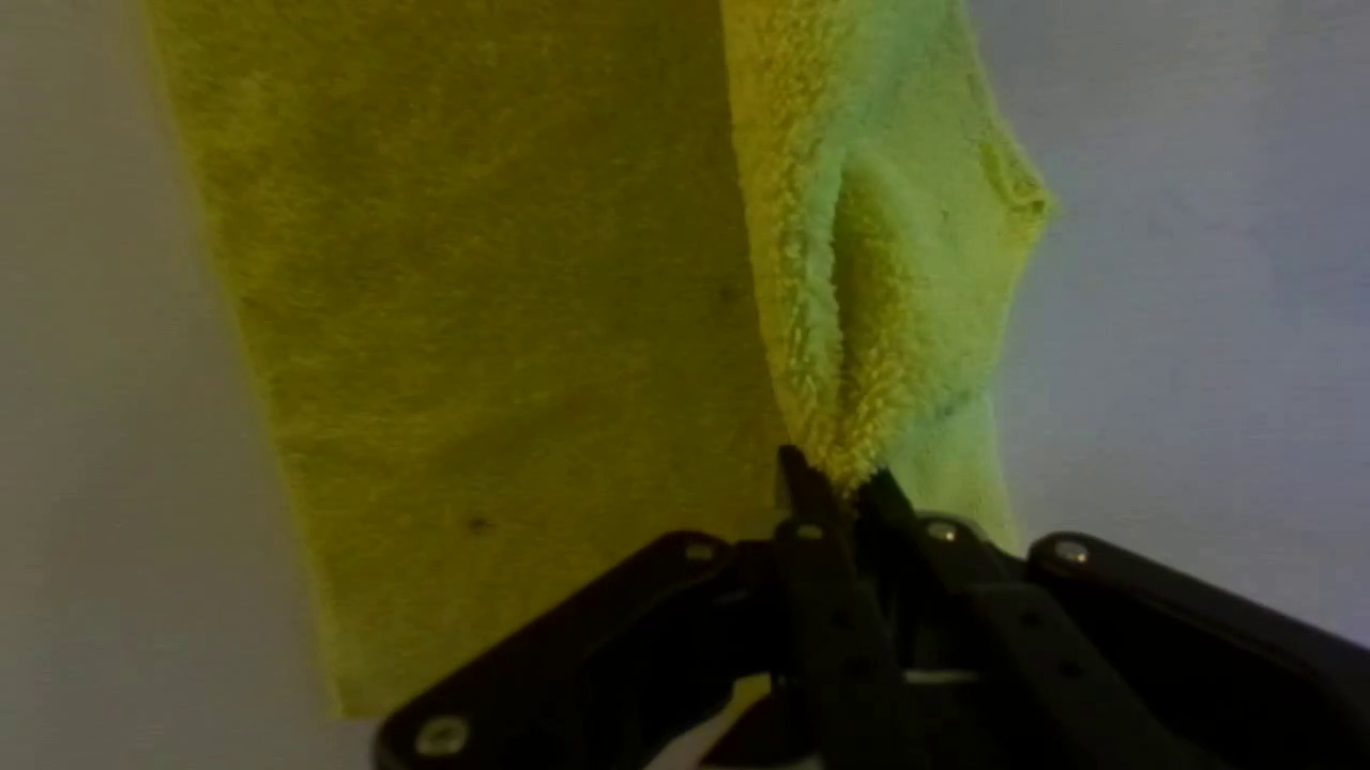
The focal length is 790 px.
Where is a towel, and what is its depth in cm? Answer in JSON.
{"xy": [487, 188], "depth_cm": 20.5}
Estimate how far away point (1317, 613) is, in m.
0.28
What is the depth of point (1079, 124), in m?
0.21
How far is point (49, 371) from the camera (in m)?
0.23
